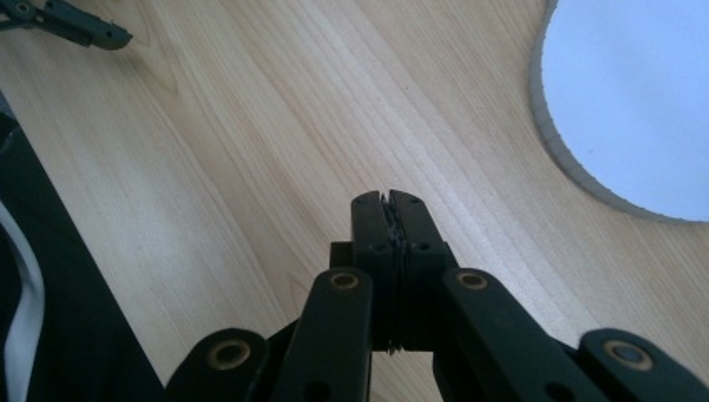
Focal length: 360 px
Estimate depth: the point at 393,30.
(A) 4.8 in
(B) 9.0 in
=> B
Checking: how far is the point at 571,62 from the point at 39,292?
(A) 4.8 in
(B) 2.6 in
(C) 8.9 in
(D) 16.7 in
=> D
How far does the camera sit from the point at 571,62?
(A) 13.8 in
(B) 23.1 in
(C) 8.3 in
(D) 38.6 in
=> C
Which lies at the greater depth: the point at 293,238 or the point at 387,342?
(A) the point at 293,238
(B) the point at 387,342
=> A
